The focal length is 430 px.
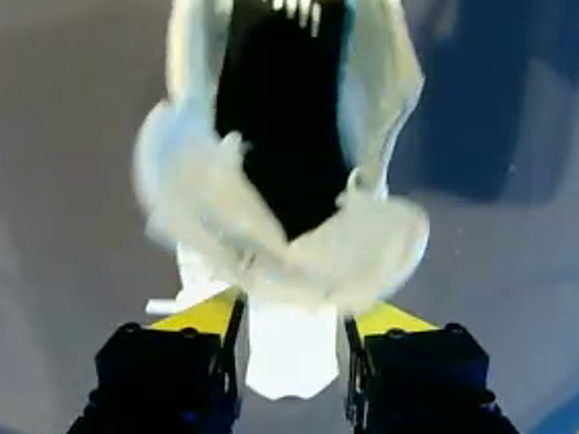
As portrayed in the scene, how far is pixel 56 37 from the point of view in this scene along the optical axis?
8.23 inches

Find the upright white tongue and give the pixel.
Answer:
(291, 338)

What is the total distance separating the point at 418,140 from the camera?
0.239 meters

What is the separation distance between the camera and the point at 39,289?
0.259 m

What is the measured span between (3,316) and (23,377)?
5.9 cm

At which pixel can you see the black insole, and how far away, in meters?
[279, 35], 0.207 meters

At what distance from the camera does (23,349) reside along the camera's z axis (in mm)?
276

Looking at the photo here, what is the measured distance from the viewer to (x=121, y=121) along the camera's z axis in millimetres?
227

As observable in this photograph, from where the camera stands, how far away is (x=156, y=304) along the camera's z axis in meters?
0.253

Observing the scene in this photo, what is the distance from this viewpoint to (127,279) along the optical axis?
25.8 cm

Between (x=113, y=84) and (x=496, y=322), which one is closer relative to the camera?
(x=113, y=84)

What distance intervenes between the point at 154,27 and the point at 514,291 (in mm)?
292

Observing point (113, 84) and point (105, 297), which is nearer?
point (113, 84)

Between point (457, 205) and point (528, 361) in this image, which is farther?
point (528, 361)

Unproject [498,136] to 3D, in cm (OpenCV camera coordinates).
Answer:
(12.9, -4.5, 24.1)

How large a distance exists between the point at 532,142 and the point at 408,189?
9.1 cm

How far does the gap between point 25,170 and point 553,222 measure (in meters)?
0.352

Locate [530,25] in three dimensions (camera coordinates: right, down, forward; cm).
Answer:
(15.3, -11.3, 21.9)

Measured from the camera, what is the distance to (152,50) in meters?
0.215
